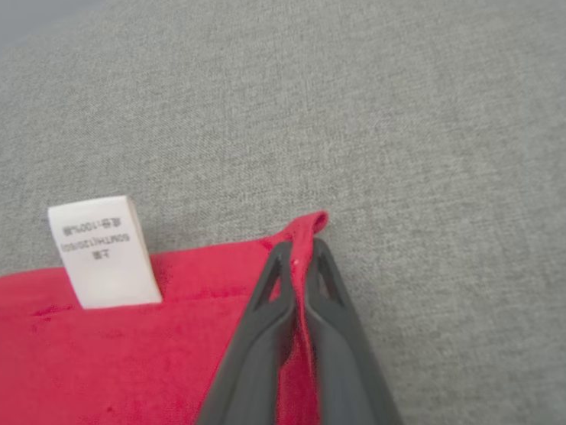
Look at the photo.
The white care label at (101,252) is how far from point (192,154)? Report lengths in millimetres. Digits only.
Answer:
47
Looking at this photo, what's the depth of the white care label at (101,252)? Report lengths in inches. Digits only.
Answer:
4.1
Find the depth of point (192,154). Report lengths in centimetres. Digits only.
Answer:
13.5
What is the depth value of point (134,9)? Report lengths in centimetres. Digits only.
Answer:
21.1
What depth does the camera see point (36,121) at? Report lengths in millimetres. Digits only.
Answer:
180
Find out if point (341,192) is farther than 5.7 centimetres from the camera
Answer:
yes
